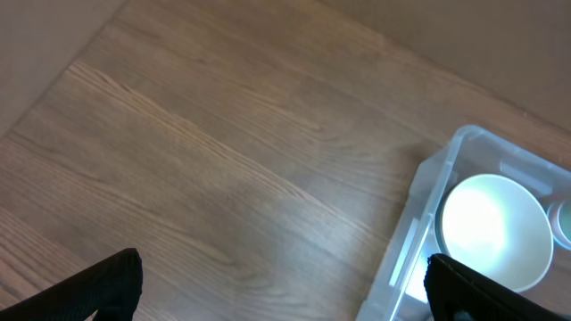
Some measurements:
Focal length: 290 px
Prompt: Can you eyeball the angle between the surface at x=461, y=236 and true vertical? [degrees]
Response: 85 deg

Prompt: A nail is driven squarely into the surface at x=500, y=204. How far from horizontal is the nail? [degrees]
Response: 28 deg

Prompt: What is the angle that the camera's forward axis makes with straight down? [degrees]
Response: 15 deg

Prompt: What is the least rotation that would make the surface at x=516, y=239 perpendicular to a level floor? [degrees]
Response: 29 deg

